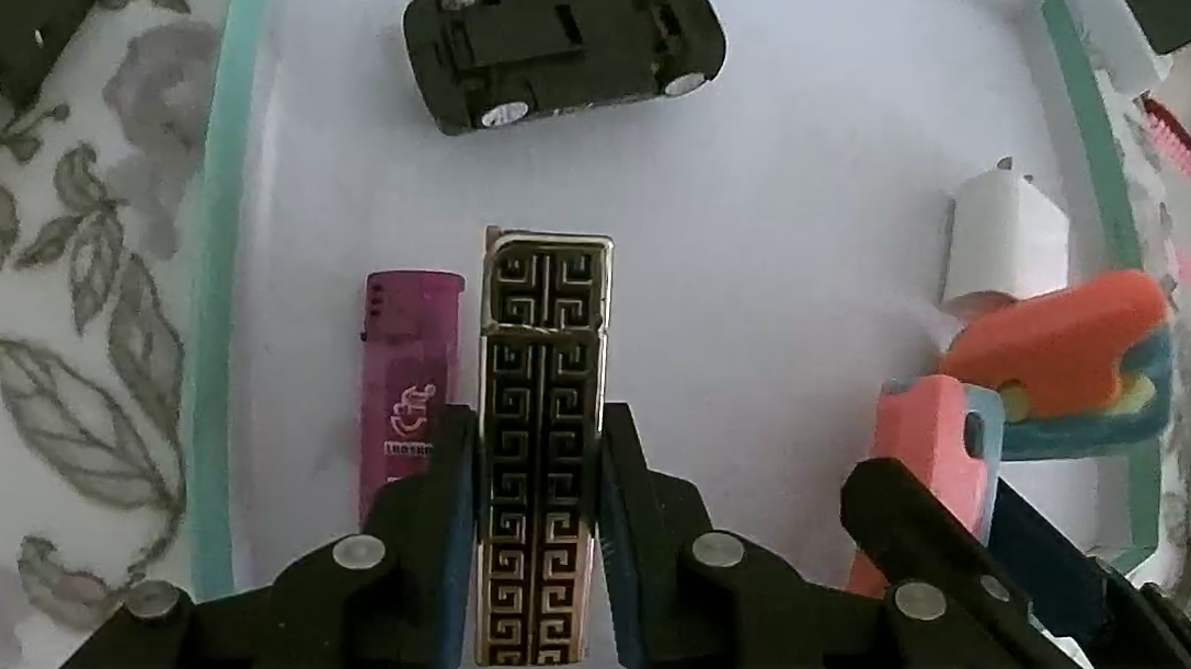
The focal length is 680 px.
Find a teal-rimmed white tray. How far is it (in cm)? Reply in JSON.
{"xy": [225, 115], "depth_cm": 11.9}
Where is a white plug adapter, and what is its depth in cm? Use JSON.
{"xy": [1008, 235], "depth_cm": 15.6}
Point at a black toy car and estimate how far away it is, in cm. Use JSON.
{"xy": [564, 49], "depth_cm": 13.7}
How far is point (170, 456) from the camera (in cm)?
12.7
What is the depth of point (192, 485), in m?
0.099
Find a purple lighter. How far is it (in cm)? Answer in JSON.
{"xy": [411, 367], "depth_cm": 12.9}
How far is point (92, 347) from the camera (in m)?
0.128
